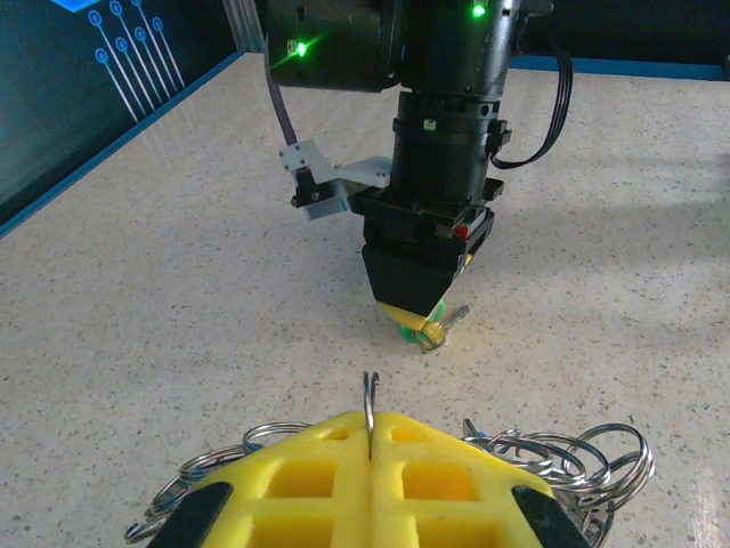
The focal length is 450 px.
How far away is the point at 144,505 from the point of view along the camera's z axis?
0.884 feet

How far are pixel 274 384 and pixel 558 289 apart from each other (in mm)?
227

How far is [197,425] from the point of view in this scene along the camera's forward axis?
301 mm

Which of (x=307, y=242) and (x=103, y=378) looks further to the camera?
(x=307, y=242)

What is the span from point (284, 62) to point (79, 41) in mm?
503

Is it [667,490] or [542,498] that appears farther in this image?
[667,490]

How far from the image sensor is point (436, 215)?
0.23 meters

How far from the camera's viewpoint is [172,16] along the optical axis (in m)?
0.66

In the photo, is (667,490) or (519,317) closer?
(667,490)

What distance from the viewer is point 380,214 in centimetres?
24.1

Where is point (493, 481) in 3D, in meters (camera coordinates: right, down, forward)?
(0.019, 0.030, 0.064)

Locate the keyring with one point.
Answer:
[367, 394]

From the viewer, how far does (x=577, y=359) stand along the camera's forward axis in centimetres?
30.3

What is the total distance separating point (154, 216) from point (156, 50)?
33.5 cm

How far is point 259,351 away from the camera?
1.107ft

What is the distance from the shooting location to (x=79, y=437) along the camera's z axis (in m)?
0.30

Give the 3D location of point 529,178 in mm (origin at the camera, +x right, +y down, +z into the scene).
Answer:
(164, -94, 441)

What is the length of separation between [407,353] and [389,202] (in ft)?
0.41
